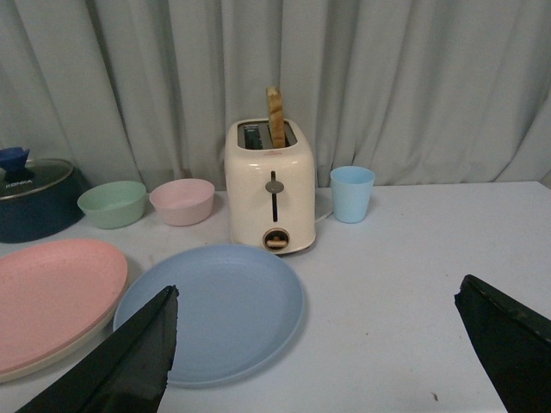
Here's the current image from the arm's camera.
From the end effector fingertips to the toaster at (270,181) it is 37.0 cm.
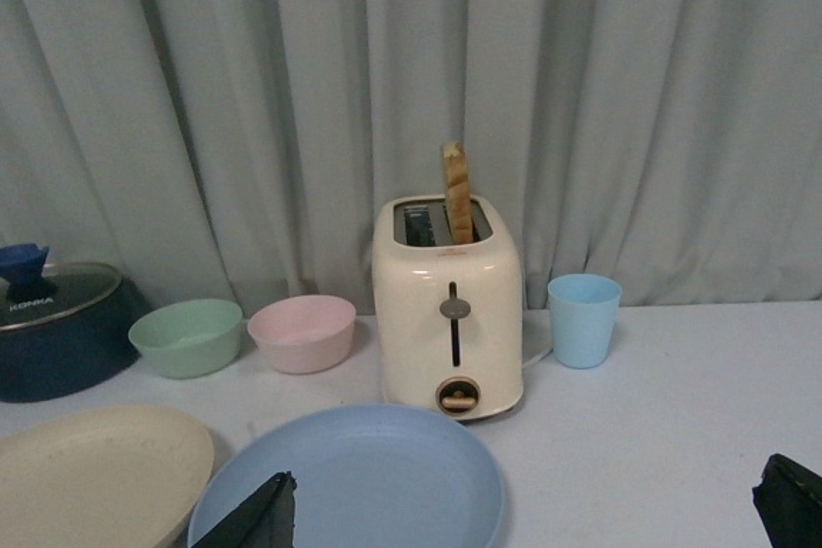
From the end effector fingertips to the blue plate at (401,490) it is 37.3 cm.
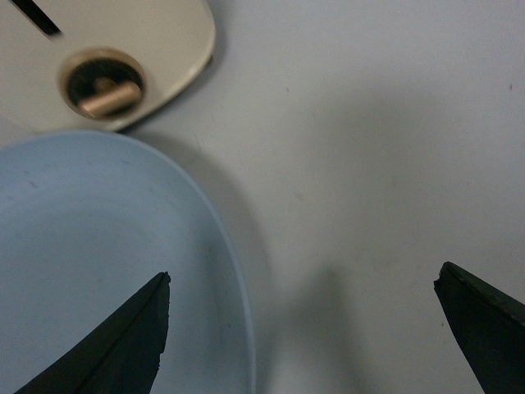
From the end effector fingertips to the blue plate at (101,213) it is 12.4 cm.
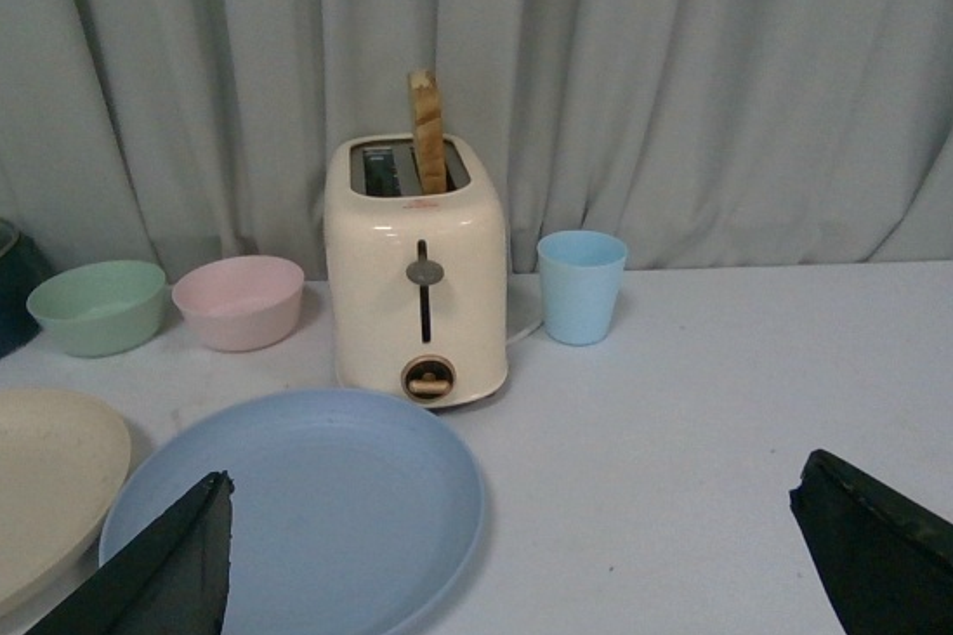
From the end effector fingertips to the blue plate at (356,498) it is 37.1 cm.
